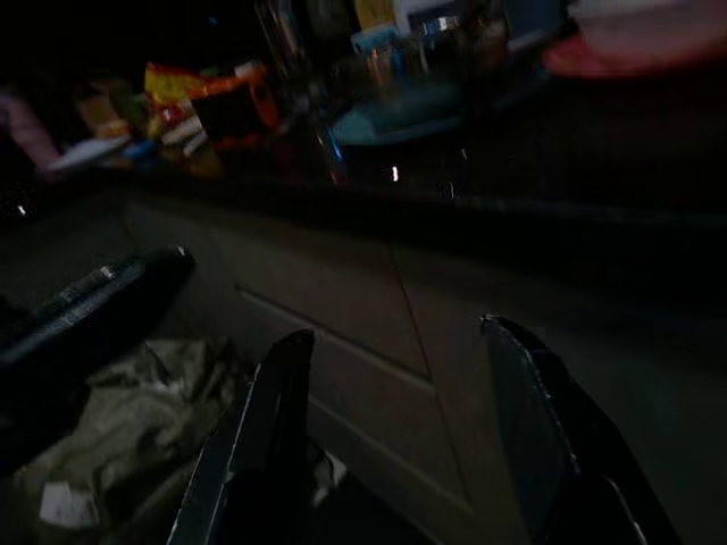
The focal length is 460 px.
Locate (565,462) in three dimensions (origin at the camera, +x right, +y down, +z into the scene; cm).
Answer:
(3.1, 3.0, 6.9)

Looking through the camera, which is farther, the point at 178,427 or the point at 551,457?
the point at 178,427

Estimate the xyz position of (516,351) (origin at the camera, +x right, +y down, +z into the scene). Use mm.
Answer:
(31, 18, 93)

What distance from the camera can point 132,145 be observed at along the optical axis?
101.8cm

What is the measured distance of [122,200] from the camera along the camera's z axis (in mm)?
1015

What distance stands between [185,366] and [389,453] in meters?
0.570

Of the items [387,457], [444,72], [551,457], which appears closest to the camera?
[551,457]

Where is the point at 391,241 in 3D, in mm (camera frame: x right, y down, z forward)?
(24, -18, 388)

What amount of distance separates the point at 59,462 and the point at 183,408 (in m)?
0.216

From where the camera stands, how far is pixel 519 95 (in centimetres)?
40.6

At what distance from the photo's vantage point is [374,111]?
409mm

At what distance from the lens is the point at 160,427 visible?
858mm

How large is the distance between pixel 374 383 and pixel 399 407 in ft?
0.139

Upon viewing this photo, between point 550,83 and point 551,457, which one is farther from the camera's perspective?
point 550,83

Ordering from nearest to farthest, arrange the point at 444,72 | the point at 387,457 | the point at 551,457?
the point at 551,457 → the point at 444,72 → the point at 387,457

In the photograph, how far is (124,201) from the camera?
1.000 m

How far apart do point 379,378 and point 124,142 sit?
37.17 inches

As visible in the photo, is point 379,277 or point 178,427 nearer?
point 379,277

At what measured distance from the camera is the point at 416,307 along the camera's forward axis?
16.68 inches

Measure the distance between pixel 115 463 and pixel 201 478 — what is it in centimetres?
89.8

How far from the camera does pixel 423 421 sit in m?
0.533

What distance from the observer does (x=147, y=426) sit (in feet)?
2.791

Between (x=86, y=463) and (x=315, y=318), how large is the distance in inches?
21.33
